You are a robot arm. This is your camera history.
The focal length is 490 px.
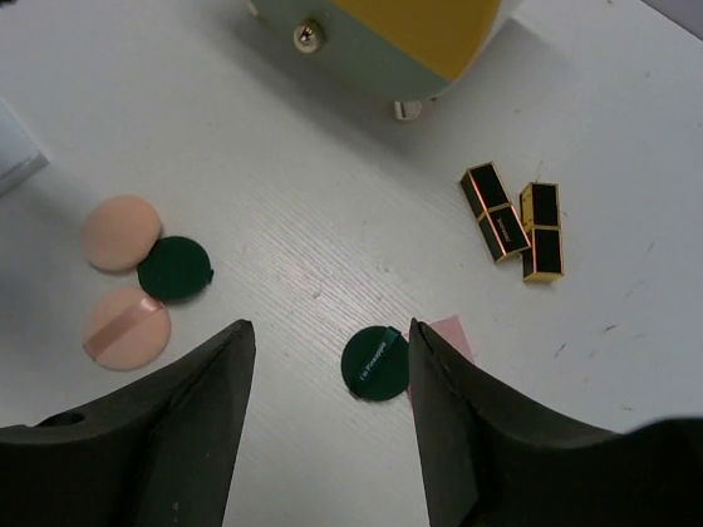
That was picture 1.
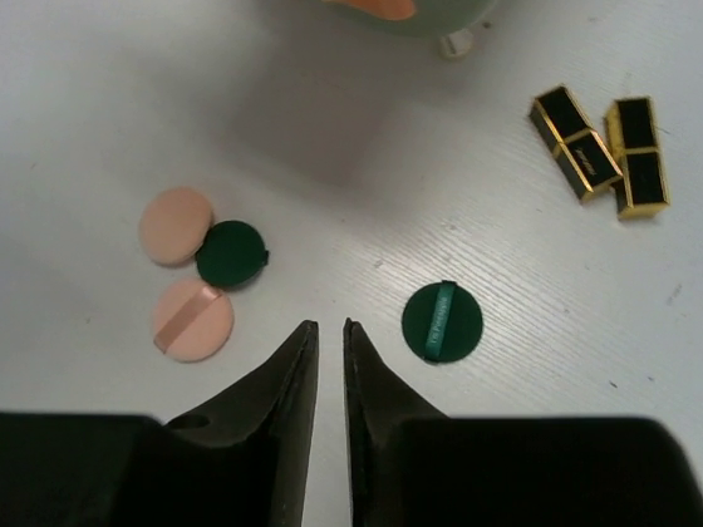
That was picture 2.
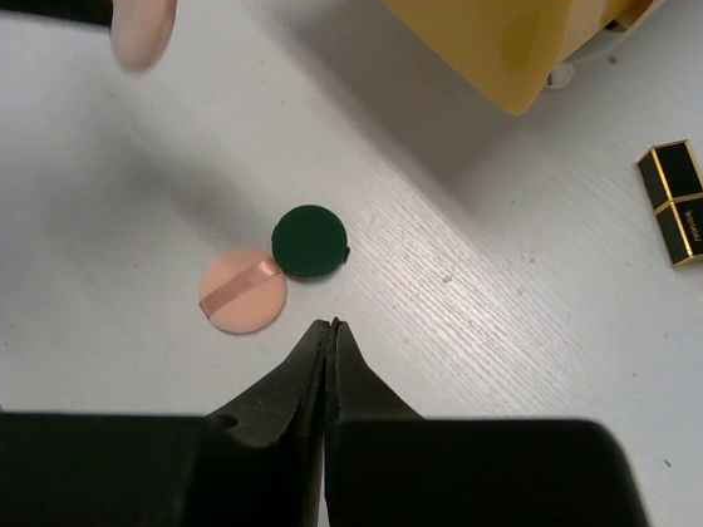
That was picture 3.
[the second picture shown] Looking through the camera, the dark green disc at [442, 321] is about 12.3 inches away.
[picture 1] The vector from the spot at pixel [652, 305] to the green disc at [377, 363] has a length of 8.9 inches.
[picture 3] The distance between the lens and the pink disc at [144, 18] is 7.2 inches.
